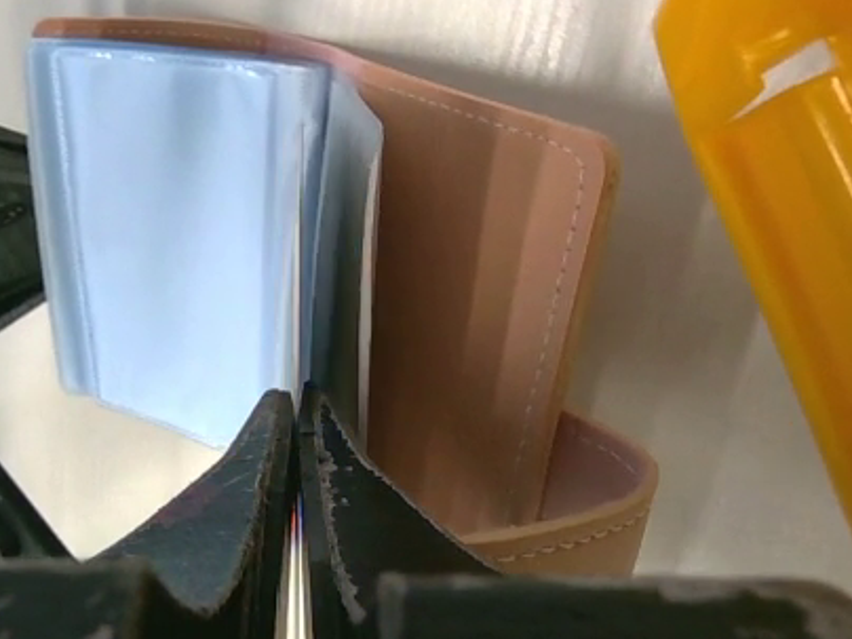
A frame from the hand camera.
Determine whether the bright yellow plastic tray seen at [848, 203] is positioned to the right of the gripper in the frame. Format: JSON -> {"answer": true}
